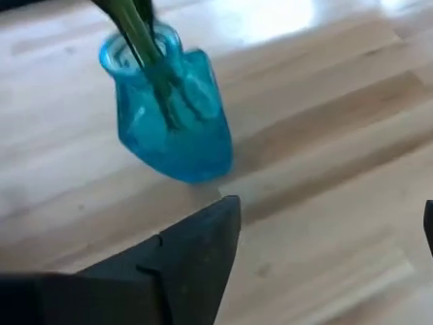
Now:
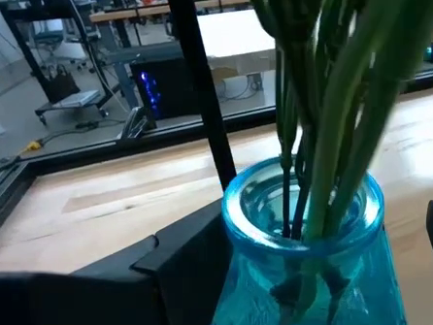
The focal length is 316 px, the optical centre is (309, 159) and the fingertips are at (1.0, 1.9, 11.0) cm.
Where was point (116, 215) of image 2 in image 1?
[62, 57]
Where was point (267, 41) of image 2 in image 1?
out of view
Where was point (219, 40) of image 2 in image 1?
out of view
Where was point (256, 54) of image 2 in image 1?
out of view
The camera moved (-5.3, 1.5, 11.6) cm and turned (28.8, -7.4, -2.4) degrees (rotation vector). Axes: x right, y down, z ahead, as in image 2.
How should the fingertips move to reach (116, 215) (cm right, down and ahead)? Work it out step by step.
In image 1: (62, 57)
Lens distortion: small
With the camera's turn undone = (62, 57) rotated by (-28.8, 7.4, 2.4) degrees = (130, 213)
Disparity in x = 130 - 116 = 14 px
Pixels from centre = 130 - 309 = -179 px
Depth = (focal length * move right - pixels from centre * move ahead) / disparity = (316 * (-5.3) - (-179) * 11.6) / 14 = (-1674.8 - (-2076.4)) / 14 = 401.6 / 14 = 28.7 cm
Right of the camera ~ -17.7 cm
Down from the camera ~ 5.2 cm
From the fingertips = (right, down, depth) - fingertips = (-17.7, 5.2, 28.7) - (1.0, 1.9, 11.0) = (-18.7, 3.3, 17.7) cm
Between the fingers? no
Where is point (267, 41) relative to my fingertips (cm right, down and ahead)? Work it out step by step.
In image 1: out of view, so can't triangulate
Estimated depth ~ 18.6 cm
Right of the camera = (x - centre x) * depth / focal length = (267 - 309) * 18.6 / 316 = -2.5 cm
Down from the camera = (y - centre y) * depth / focal length = (41 - 159) * 18.6 / 316 = -6.9 cm
From the fingertips = (right, down, depth) - fingertips = (-2.5, -6.9, 18.6) - (1.0, 1.9, 11.0) = (-3.5, -8.8, 7.6) cm
Between the fingers? no
